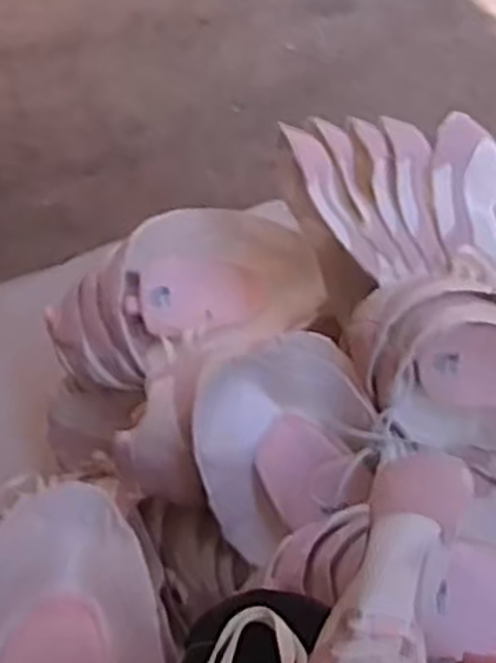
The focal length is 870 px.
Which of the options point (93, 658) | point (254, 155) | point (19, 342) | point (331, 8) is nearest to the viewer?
point (93, 658)

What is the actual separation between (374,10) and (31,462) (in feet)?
2.804

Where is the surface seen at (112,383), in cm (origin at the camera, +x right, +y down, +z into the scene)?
(-12.9, 5.1, 83.3)

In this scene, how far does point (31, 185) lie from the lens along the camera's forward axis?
123.9cm

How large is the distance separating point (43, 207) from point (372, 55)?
52.0cm

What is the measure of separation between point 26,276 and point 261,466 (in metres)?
0.534

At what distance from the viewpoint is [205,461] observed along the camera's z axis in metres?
0.705

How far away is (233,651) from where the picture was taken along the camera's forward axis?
0.480 meters

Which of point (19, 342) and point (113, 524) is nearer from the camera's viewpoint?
point (113, 524)

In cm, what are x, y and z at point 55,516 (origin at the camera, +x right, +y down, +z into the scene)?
(-13.0, 12.5, 58.4)

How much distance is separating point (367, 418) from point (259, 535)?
5.66 inches

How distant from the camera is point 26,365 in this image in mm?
1090

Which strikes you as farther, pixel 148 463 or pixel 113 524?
pixel 148 463

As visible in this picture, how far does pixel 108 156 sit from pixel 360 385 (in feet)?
2.187

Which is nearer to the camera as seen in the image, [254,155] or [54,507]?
[54,507]

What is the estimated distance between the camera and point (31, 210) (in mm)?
1210

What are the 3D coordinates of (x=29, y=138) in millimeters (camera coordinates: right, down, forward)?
(-310, -272, 1292)

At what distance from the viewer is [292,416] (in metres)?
0.733

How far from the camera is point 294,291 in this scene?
896 mm

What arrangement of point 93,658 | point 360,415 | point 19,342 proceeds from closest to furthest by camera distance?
point 93,658
point 360,415
point 19,342

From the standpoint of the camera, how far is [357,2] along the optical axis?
1.387 metres

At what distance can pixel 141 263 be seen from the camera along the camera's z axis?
2.992 feet

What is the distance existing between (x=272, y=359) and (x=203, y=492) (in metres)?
0.128
